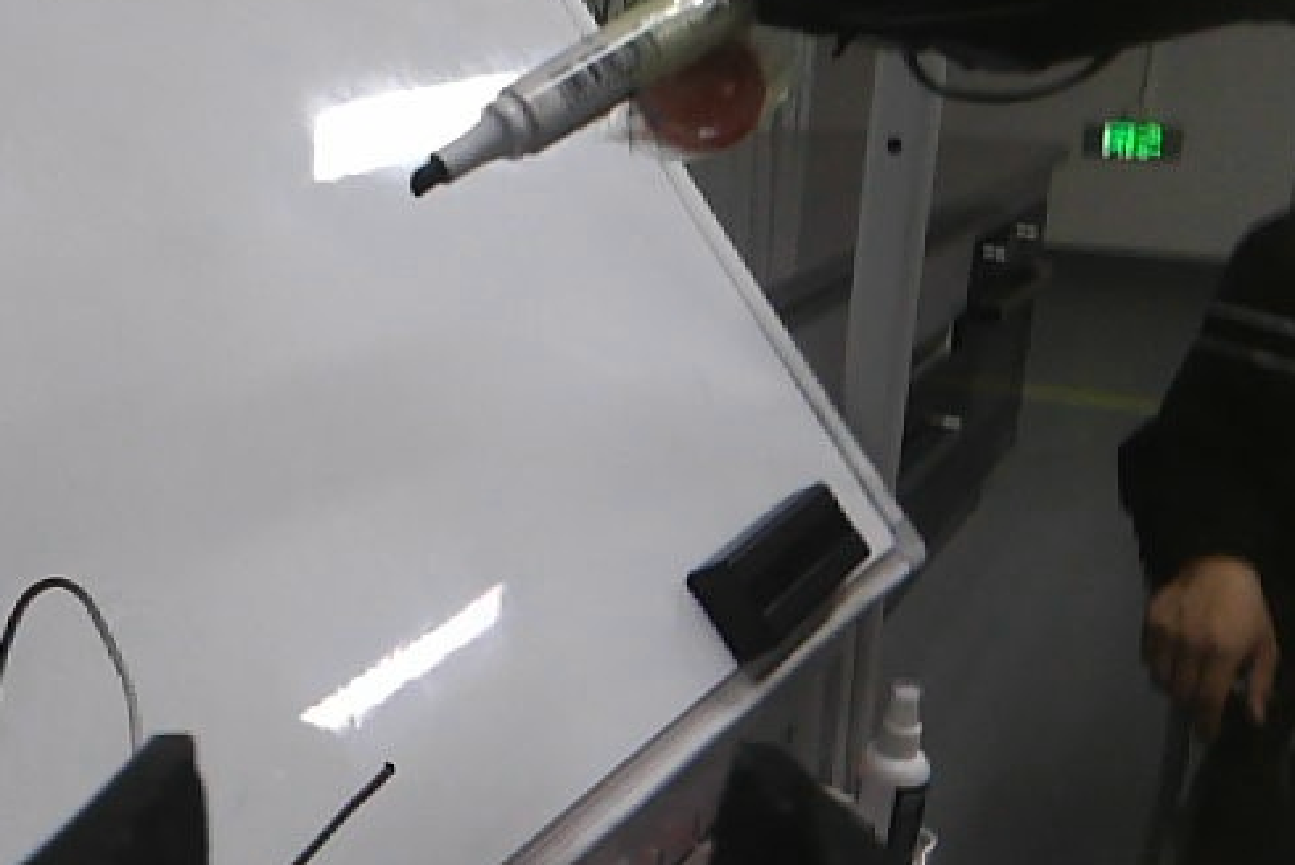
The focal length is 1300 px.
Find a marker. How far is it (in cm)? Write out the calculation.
Position in the image: (675, 27)
Edge pixels: (572, 45), (610, 108)
Apparent size = √((610 - 572)² + (108 - 45)²) = 74 px
Actual size ≈ 1.4 cm
Depth = focal length · actual size / apparent size = 1300 · 1.4 / 74 = 24.6 cm
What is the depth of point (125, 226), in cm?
52.3
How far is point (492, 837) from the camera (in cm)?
50.8
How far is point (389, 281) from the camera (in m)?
0.61
